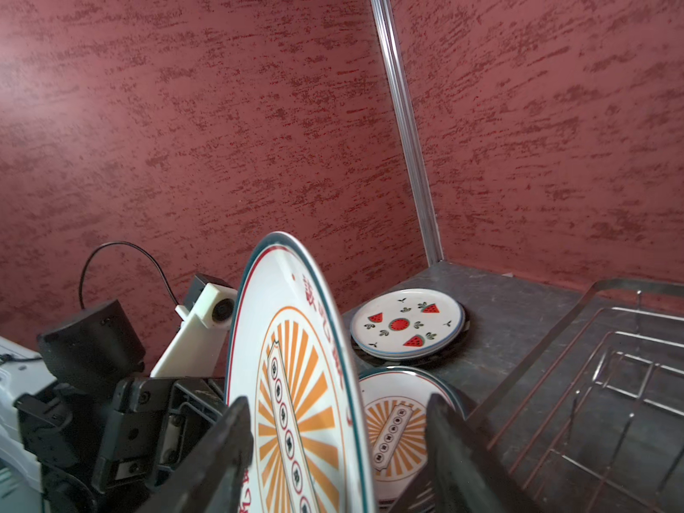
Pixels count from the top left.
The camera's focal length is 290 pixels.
**Question:** If the end effector should aim straight at the dish rack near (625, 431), what in-plane move is needed?
A. right: 12 in / down: 8 in
B. right: 12 in / up: 8 in
C. left: 12 in / down: 8 in
D. left: 12 in / up: 8 in
**Answer:** A. right: 12 in / down: 8 in

**Question:** What's the remaining forward stroke to the dish rack?
A. 2 in
B. 5 in
C. 7 in
D. 3 in
**Answer:** B. 5 in

